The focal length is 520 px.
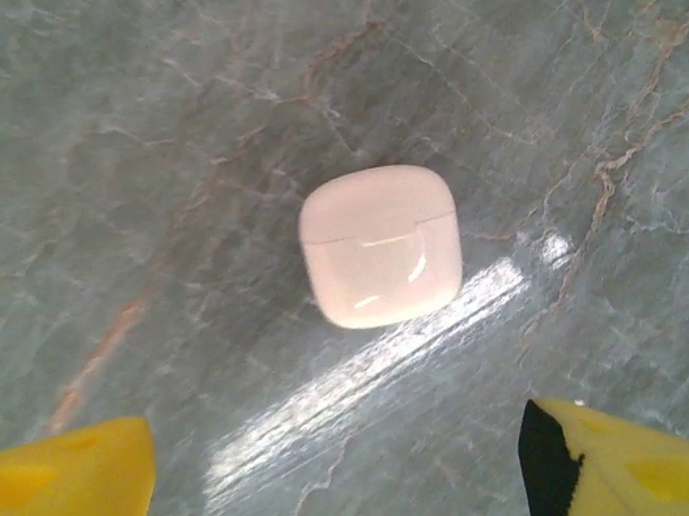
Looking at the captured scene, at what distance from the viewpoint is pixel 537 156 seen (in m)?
0.163

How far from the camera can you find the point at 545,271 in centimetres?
17.1

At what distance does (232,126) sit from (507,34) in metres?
0.088

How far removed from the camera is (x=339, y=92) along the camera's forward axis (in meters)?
0.152

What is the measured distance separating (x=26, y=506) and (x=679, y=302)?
0.194 m

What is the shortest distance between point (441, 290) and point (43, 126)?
0.408 feet

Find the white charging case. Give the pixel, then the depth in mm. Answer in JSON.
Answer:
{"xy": [379, 244], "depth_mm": 142}

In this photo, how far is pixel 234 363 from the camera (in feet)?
0.539

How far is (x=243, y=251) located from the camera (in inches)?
6.21

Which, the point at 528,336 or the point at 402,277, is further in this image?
the point at 528,336

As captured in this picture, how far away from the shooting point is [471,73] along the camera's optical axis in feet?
0.511

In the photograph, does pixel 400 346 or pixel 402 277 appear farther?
pixel 400 346

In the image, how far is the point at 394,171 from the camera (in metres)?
0.144

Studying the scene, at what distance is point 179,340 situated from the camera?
161 mm

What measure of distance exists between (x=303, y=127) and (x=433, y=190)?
0.141 feet

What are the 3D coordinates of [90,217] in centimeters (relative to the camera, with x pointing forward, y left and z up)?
(15.0, 7.6, 1.2)

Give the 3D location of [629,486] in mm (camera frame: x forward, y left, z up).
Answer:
(64, -34, -27)
